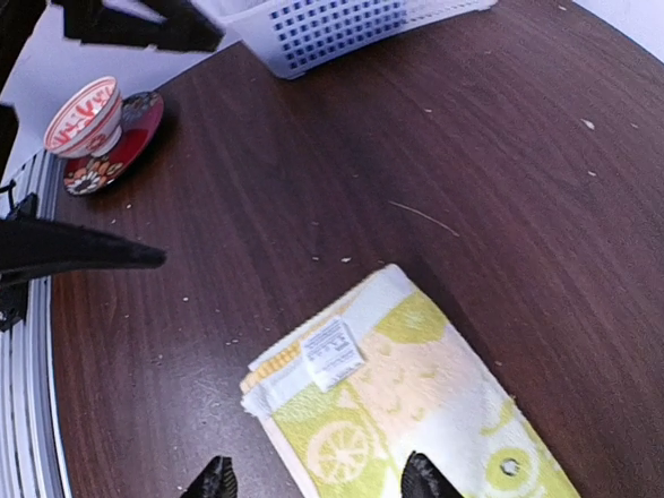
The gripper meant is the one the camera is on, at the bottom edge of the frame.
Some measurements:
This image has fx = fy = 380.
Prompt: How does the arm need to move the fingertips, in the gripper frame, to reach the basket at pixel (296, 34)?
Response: left by 0.017m, up by 0.160m, forward by 0.298m

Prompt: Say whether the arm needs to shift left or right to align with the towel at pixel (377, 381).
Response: right

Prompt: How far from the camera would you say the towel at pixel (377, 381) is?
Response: 0.201m

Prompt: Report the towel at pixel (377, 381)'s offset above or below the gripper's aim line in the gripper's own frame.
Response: down by 0.050m

